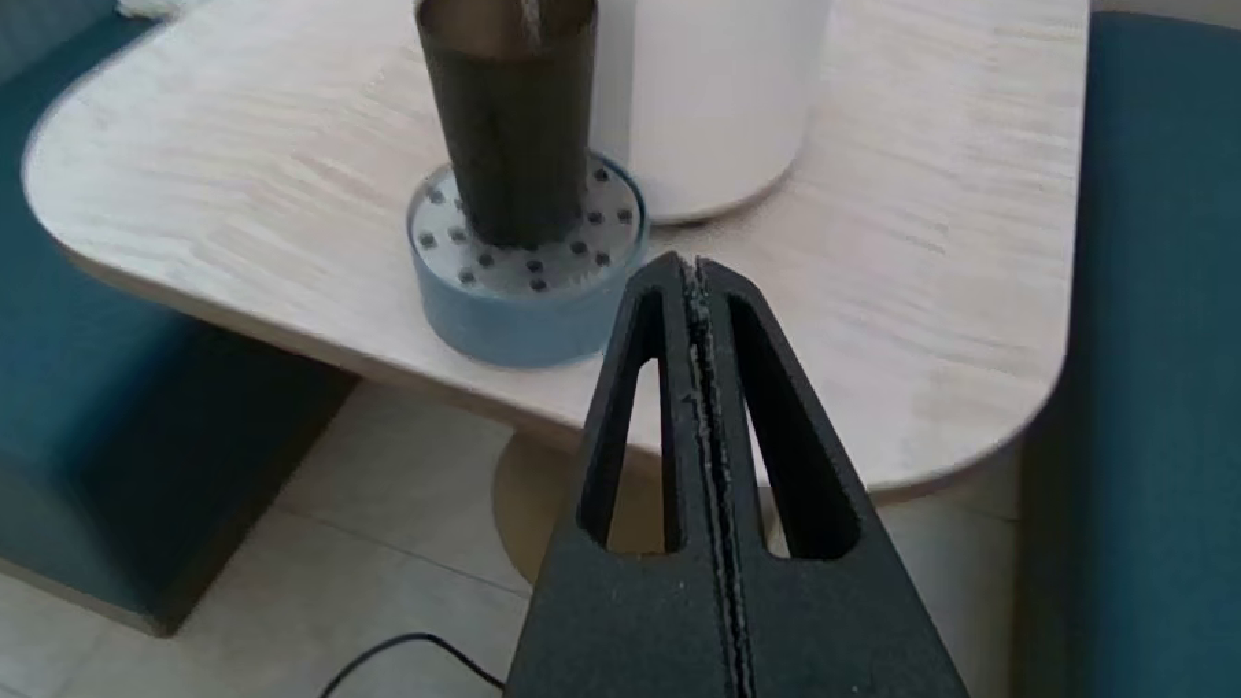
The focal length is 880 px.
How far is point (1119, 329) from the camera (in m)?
0.87
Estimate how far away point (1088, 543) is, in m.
0.75
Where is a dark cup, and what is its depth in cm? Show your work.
Location: (509, 77)
Edge pixels: (442, 123), (591, 87)
Apparent span = √((591 − 442)² + (123 − 87)²) = 153 px
True span ≈ 6.6 cm
Depth = focal length × true span / apparent span = 880 × 6.6 / 153 = 38.0 cm
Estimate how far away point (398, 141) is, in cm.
57.0
